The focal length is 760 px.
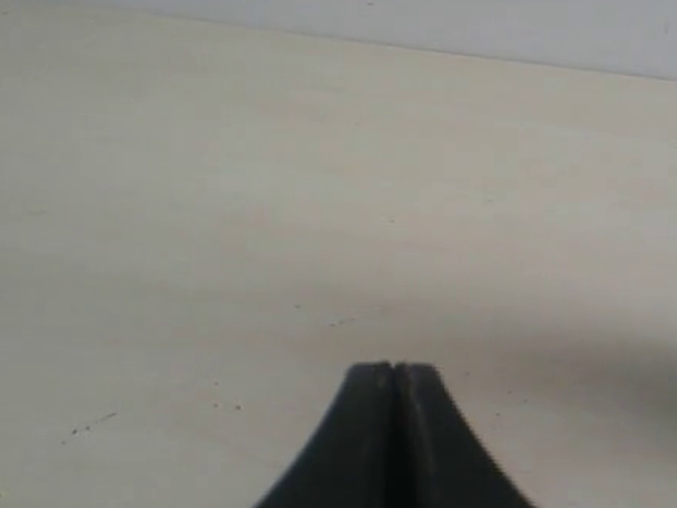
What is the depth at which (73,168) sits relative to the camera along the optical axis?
478 millimetres

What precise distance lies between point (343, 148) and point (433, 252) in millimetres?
122

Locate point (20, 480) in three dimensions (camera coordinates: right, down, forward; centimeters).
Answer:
(-12.1, 8.6, 30.9)

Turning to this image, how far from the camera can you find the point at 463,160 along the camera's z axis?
1.710ft

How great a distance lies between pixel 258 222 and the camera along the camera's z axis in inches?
17.61

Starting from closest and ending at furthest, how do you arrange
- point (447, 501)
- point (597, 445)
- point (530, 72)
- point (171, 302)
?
1. point (447, 501)
2. point (597, 445)
3. point (171, 302)
4. point (530, 72)

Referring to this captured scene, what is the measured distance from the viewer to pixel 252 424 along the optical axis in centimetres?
33.5

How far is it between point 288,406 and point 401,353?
6.3 cm

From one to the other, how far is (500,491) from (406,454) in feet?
0.048

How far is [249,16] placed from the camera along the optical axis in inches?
26.13

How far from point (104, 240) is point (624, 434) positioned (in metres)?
0.283

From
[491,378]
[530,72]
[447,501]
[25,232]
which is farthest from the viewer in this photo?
[530,72]

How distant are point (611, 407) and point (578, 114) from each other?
0.305 metres

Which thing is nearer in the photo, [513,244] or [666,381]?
[666,381]

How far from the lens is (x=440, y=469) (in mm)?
86

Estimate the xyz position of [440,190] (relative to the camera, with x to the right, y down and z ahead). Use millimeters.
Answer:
(66, -41, 489)

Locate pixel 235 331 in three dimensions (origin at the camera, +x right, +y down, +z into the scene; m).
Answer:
(-0.050, 0.037, 0.378)

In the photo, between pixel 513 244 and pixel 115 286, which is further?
pixel 513 244

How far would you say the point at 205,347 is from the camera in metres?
0.368

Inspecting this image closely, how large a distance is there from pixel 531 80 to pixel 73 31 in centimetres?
37.8

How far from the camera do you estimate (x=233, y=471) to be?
1.038 feet

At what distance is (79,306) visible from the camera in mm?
385

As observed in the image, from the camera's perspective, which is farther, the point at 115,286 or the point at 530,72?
the point at 530,72
